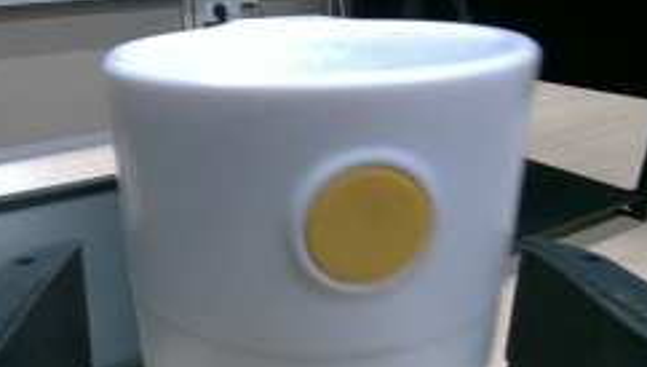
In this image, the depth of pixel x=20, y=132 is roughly 4 ft.
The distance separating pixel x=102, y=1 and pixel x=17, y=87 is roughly 1 ft.
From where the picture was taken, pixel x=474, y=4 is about 5 ft away.
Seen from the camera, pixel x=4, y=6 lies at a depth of 4 ft.
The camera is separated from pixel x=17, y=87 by 4 ft.
